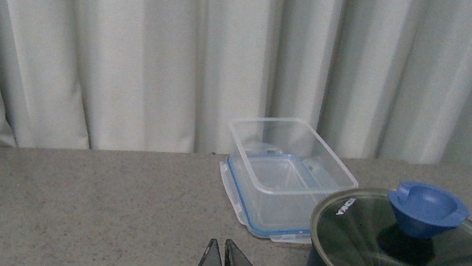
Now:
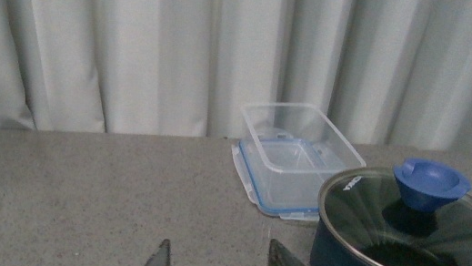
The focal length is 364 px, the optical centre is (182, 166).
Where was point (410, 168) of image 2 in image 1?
[405, 192]
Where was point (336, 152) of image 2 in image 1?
[327, 168]
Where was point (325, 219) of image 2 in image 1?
[317, 244]
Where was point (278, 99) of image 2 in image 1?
[267, 113]
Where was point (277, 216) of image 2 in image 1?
[268, 238]
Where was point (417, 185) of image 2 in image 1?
[413, 211]
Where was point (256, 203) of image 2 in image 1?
[246, 224]
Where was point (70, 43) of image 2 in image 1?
[51, 58]
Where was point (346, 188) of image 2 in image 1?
[339, 212]
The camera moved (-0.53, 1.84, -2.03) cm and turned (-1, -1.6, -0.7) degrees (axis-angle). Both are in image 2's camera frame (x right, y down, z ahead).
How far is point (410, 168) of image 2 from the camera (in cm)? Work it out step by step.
Match in image 1: (405, 192)
Lens distortion: small
With the camera's turn undone = (405, 192) rotated by (1, 1.6, 0.7) degrees = (419, 189)
Parallax in y = 189 - 168 = 21 px
Pixels from centre = 189 - 166 = 23 px
Depth = (focal length * move down - pixels from centre * move ahead) / parallax = (364 * 1.84 - 23 * (-2.03)) / 21 = (669.76 - (-46.69)) / 21 = 716.45 / 21 = 34.1 cm
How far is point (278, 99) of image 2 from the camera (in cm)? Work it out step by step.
Match in image 1: (267, 113)
Lens distortion: small
With the camera's turn undone = (267, 113) rotated by (1, 1.6, 0.7) degrees = (279, 107)
Parallax in y = 107 - 99 = 8 px, too small to triangulate
Estimated depth ≈ 67.5 cm
